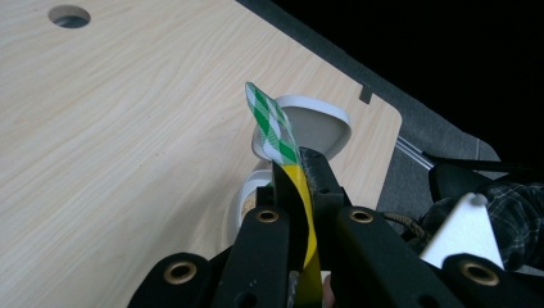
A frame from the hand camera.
how about pixel x=375, y=99, is it farther than 82 cm from the camera
Answer yes or no. No
Give the depth of pixel x=349, y=54 relative to the camera. Use cm. A rough figure will do. About 134 cm from the camera.
Compare pixel x=35, y=126 with the open lid near x=317, y=125: which one is closer to the camera? The open lid near x=317, y=125 is in front.
